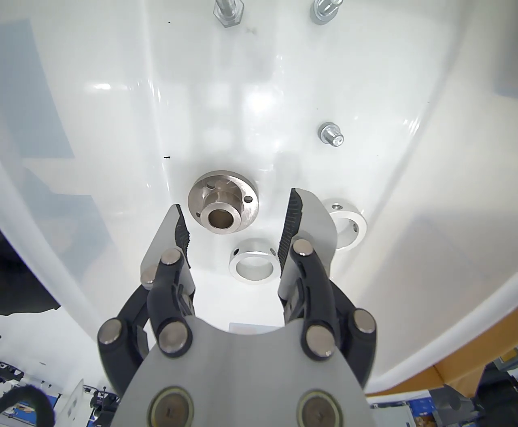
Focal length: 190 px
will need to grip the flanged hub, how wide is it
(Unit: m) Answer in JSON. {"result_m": 0.054}
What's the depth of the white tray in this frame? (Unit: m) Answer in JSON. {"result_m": 0.128}
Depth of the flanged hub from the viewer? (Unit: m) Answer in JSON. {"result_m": 0.136}
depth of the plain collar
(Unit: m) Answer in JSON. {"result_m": 0.211}
